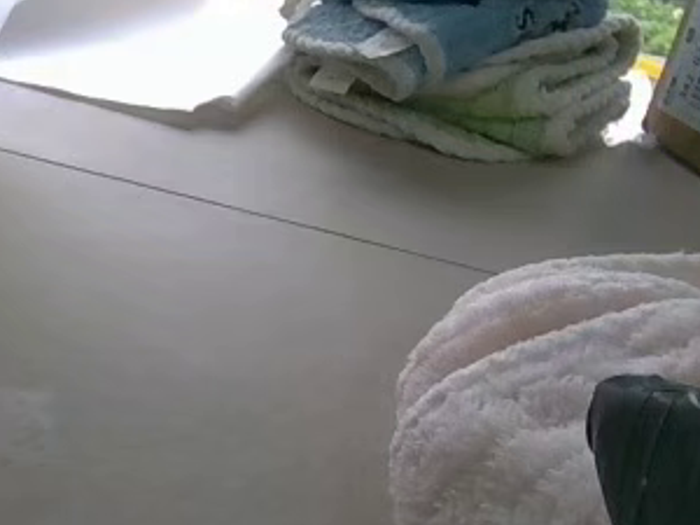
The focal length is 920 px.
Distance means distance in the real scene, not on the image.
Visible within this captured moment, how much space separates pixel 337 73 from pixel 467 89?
6.5cm

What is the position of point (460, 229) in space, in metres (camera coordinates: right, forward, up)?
(0.041, 0.371, 0.012)

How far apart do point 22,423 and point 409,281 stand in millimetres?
149

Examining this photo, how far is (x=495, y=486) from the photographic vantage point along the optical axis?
0.170 meters

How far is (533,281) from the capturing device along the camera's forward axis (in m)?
0.224

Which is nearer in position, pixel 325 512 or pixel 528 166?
pixel 325 512

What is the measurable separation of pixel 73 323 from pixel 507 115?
252 millimetres

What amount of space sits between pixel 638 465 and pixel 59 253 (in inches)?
9.10

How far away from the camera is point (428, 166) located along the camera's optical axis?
0.425 m

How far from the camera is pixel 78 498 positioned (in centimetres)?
19.5

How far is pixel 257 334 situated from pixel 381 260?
0.074 metres

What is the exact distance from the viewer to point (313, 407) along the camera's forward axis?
24.2 cm

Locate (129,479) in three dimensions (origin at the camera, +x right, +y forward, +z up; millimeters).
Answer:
(-50, 204, -49)

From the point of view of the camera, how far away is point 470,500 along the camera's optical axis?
0.565 feet

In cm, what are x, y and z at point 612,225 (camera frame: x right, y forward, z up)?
(10.5, 40.3, 1.5)

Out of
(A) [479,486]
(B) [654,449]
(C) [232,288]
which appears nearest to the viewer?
(B) [654,449]

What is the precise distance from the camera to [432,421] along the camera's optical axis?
188mm

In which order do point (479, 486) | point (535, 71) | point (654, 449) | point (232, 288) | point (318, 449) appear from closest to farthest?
point (654, 449) < point (479, 486) < point (318, 449) < point (232, 288) < point (535, 71)

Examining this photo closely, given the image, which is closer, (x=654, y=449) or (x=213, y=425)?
(x=654, y=449)

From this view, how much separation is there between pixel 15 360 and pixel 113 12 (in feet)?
1.099

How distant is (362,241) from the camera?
0.343 meters

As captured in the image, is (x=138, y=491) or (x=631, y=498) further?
(x=138, y=491)

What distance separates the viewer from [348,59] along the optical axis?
0.437 m
